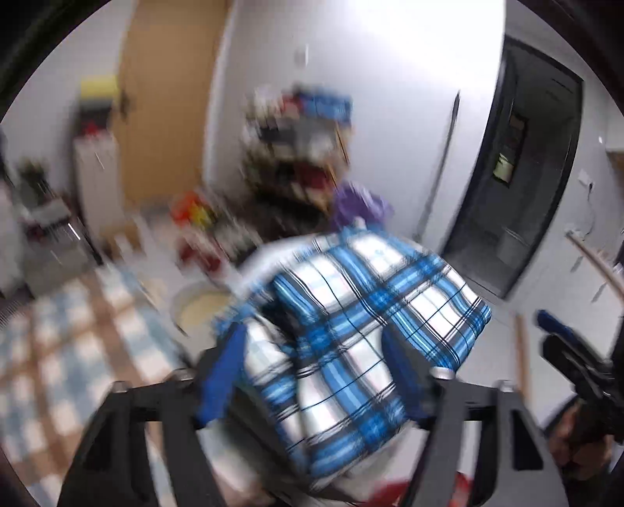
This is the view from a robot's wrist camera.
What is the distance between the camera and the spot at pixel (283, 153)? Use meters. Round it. 1.3 meters.
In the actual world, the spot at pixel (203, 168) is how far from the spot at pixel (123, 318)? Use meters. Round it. 1.9 meters.
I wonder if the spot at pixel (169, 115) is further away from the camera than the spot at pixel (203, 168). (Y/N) N.
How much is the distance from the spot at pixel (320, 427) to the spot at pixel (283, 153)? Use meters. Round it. 1.3 meters.
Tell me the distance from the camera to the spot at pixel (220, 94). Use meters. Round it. 1.5 meters.
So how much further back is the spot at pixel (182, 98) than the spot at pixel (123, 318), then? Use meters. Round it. 1.0 meters.
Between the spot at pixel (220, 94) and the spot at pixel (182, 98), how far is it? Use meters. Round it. 0.4 meters.
